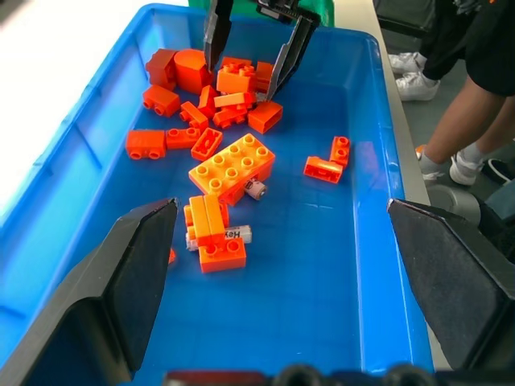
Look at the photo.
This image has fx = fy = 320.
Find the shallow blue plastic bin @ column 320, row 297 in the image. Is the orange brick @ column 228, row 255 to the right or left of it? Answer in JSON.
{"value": "left"}

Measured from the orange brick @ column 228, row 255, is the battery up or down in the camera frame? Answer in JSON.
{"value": "up"}

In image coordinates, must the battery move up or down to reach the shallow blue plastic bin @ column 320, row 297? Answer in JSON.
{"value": "down"}

